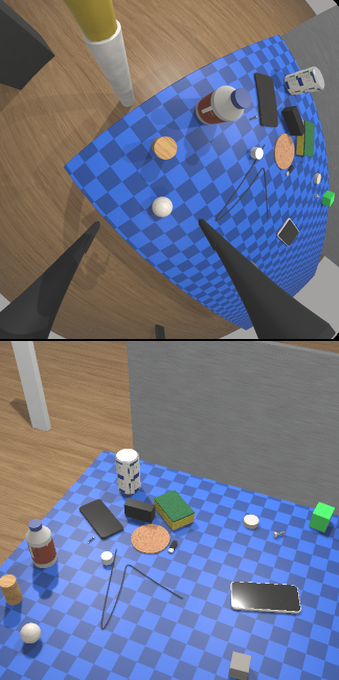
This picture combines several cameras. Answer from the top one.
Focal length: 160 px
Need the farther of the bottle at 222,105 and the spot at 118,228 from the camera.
Seen from the camera, of the bottle at 222,105 and the spot at 118,228 the further one is the spot at 118,228.

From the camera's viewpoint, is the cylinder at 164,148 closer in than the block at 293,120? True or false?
true

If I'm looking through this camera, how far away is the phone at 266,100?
The z-distance from the camera to the phone at 266,100 is 329 mm.

